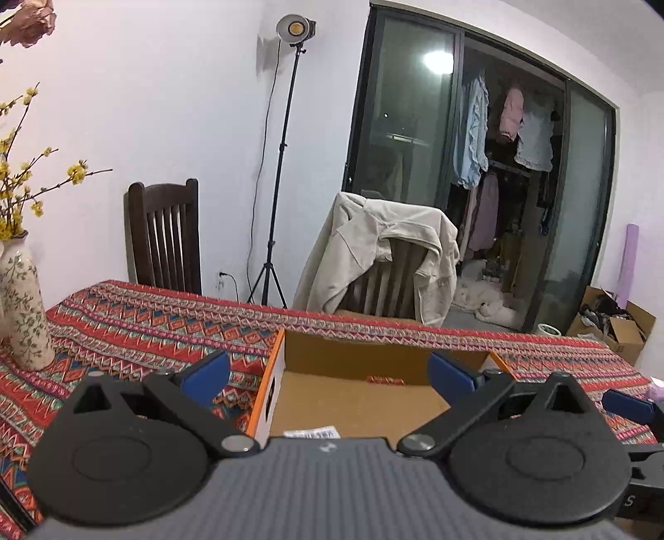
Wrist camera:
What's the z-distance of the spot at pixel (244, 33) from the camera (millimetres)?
About 1131 millimetres
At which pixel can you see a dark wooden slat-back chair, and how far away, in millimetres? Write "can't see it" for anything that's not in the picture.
(165, 236), 872 millimetres
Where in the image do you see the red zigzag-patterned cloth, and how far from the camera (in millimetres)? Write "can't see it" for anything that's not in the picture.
(137, 327), 466 millimetres
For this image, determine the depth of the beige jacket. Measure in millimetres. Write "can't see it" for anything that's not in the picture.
About 1152 millimetres
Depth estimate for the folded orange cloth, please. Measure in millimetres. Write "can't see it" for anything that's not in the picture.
can't see it
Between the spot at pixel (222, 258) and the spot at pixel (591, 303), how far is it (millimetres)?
About 2892 millimetres
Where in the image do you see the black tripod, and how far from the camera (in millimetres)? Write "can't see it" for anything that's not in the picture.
(282, 146), 1606 millimetres
